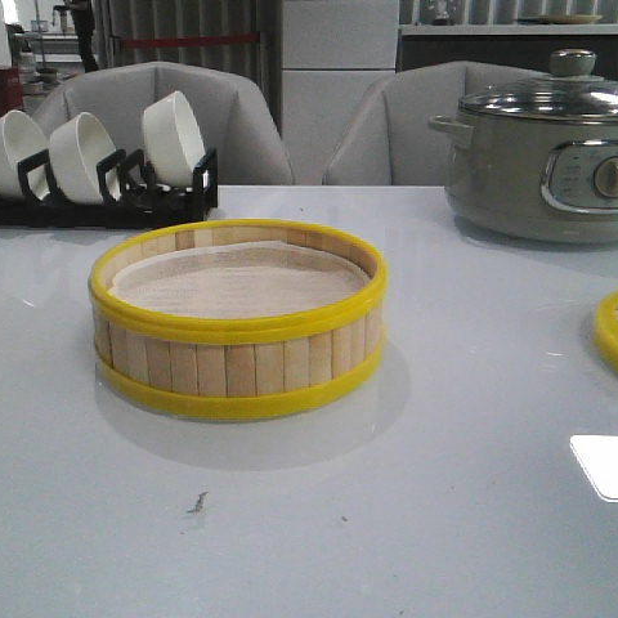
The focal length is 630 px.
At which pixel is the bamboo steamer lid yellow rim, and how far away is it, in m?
(613, 345), 0.455 m
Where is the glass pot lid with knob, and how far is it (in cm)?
(573, 89), 70.1 cm
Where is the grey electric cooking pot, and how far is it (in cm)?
(569, 156), 63.1 cm
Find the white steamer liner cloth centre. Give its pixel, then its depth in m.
(215, 281), 0.543 m
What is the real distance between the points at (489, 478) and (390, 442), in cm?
6.0
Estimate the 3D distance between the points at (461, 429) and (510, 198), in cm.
36.1
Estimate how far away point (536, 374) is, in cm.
46.1
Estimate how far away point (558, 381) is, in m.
0.450
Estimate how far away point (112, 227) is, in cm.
75.9
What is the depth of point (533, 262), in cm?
68.0
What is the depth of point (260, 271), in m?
0.564
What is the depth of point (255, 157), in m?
1.013
